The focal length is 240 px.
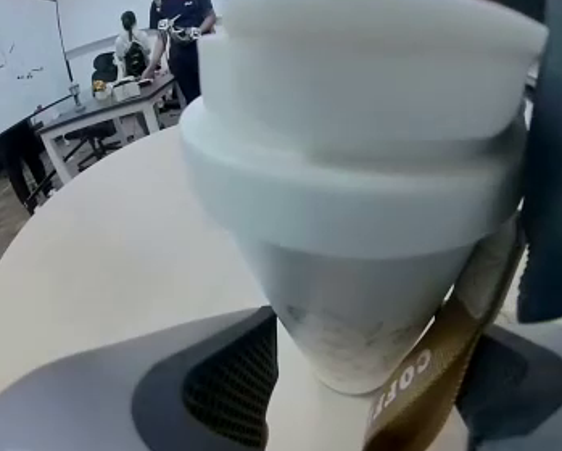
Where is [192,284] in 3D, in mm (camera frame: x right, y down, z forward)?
(-95, 63, 267)

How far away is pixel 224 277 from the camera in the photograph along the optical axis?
0.874ft

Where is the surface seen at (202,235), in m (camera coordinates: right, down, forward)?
(-0.101, 0.014, 0.325)

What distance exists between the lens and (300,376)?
174 millimetres

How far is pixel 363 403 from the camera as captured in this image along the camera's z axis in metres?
0.147

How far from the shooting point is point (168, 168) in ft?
1.648

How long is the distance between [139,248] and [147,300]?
0.092 metres

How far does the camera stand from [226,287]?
256 mm

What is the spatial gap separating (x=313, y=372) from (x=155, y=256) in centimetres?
23.2

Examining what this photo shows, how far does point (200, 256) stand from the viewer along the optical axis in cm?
29.7

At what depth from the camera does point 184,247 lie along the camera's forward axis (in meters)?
0.314

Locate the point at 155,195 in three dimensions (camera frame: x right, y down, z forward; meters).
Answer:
(-0.219, -0.046, 0.423)

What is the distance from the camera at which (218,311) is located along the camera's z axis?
0.776 feet

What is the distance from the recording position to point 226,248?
0.300 meters
